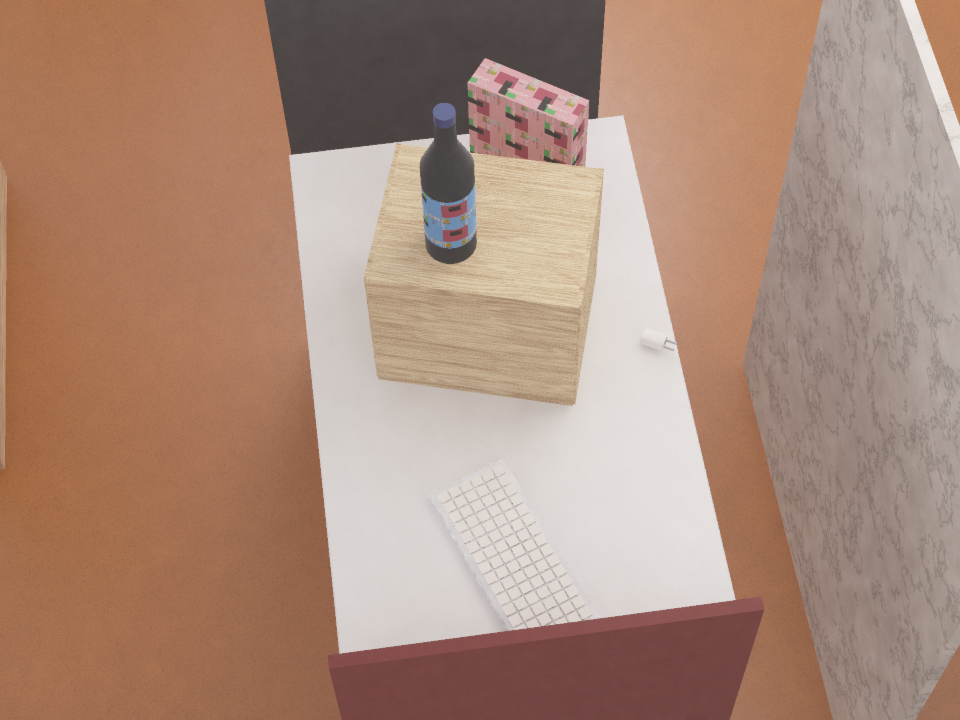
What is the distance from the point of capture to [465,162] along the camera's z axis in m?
2.356

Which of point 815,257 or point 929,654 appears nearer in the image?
point 929,654

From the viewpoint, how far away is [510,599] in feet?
8.322

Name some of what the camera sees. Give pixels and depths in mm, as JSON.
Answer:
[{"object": "bottle", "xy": [448, 192], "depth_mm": 2371}]

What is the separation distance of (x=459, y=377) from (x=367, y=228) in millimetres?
357

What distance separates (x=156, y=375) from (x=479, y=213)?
1.506m

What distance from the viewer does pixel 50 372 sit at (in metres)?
3.871

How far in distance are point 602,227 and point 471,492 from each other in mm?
550

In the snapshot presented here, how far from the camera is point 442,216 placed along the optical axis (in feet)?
7.941

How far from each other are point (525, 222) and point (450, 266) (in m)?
0.135

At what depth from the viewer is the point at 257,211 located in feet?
13.431

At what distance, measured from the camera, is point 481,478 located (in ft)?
8.664

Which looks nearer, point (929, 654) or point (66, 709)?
point (929, 654)

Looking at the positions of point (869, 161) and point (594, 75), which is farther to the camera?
point (594, 75)

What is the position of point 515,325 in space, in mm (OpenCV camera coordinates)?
(52, -51, 2546)

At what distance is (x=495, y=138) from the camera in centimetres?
278.4

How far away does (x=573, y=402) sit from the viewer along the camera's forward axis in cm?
271.7

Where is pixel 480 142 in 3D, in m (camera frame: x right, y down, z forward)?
(0.001, -0.355, 2.815)
